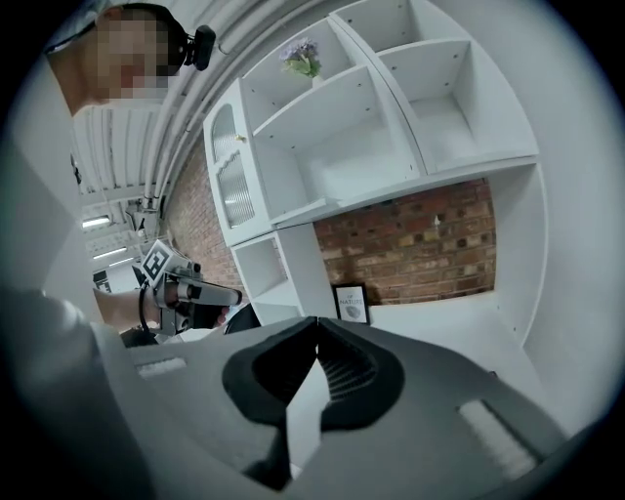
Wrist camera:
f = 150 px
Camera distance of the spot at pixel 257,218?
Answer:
About 17.8 inches from the camera.
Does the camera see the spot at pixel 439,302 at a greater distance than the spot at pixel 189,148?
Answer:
No.
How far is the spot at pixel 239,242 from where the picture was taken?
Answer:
Roughly 21.5 inches.
